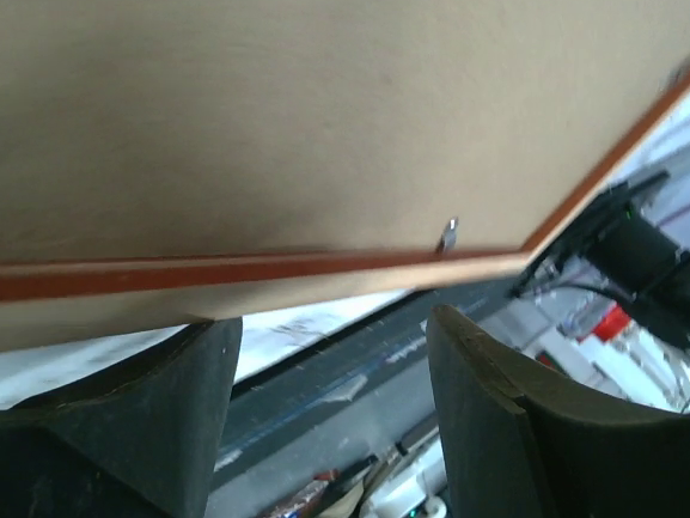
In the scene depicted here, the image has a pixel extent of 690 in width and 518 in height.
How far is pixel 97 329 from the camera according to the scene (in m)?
0.112

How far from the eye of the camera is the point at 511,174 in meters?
0.212

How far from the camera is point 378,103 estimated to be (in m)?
0.126

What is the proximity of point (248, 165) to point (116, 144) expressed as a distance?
32 mm

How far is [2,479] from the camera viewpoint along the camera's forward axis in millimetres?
53

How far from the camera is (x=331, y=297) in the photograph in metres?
0.175

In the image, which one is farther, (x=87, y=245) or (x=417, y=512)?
(x=417, y=512)

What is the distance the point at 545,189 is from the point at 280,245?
0.567 feet

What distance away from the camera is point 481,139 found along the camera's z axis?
173 millimetres

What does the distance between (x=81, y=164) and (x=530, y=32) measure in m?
0.131

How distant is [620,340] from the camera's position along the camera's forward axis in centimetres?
121.7

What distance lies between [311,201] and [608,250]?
0.361 meters

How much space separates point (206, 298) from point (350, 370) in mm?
192

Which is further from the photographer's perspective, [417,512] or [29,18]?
[417,512]

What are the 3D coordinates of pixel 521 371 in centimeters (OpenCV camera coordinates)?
(3.4, 2.2, 8.9)

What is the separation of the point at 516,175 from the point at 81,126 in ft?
0.604

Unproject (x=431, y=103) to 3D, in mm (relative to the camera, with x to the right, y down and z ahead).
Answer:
(26, -47, 140)

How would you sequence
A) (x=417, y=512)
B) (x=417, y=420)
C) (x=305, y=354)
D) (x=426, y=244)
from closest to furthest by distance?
(x=426, y=244), (x=305, y=354), (x=417, y=420), (x=417, y=512)

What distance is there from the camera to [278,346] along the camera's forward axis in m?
0.212

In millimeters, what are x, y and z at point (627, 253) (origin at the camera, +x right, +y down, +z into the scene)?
(244, -5, 396)

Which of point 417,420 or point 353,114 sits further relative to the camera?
point 417,420

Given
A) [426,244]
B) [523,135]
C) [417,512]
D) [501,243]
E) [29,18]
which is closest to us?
[29,18]

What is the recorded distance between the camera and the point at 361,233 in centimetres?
17.1
